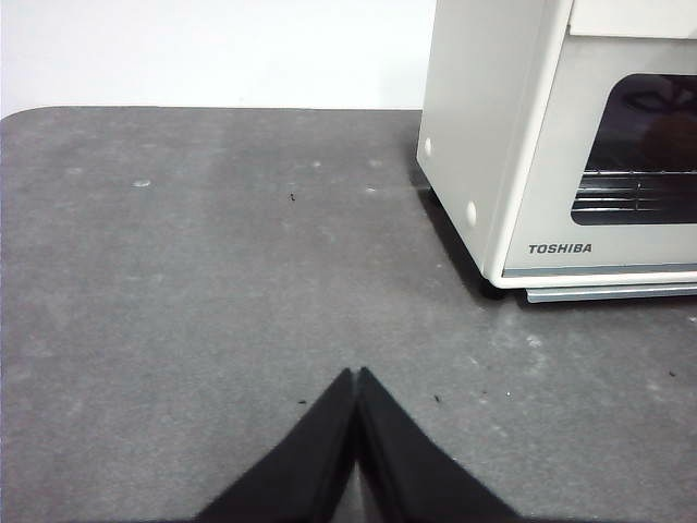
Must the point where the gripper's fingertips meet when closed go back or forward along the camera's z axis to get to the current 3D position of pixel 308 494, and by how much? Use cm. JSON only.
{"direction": "back", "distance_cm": 5.1}

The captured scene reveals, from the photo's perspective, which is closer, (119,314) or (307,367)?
(307,367)

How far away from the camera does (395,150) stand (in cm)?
58.8

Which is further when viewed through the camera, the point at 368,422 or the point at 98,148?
the point at 98,148

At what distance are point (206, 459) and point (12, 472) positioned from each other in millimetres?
86

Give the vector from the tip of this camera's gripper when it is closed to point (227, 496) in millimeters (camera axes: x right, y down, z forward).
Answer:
(-20, 5, -50)

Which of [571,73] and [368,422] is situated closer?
[368,422]

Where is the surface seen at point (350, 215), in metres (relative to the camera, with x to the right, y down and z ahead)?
(-0.006, -0.043, 0.450)

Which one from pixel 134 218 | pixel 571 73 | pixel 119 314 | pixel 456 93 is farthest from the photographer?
pixel 134 218

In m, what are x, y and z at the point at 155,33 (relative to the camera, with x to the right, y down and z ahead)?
(-0.256, -0.291, 0.631)

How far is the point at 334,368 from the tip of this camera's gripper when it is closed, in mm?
168

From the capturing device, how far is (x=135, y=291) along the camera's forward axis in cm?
33.9

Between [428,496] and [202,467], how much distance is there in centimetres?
19.3

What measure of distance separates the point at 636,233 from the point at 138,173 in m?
0.443

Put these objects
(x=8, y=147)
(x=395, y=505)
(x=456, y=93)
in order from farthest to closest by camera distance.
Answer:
(x=8, y=147), (x=456, y=93), (x=395, y=505)

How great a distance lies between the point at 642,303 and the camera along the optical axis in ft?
1.171

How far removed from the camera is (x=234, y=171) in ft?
1.696

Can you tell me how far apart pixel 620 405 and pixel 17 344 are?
347 millimetres

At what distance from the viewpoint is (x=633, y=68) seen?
24.8cm

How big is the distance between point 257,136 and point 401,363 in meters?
0.406

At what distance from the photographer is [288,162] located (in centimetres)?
54.4

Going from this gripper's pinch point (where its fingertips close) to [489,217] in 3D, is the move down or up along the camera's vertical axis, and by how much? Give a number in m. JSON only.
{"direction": "up", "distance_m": 0.058}

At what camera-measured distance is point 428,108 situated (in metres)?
0.437

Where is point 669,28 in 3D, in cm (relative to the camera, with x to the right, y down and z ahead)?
(14.9, -11.2, 23.7)

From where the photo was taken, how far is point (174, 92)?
675 mm

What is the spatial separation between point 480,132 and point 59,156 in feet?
1.472

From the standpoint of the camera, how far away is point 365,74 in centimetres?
69.1
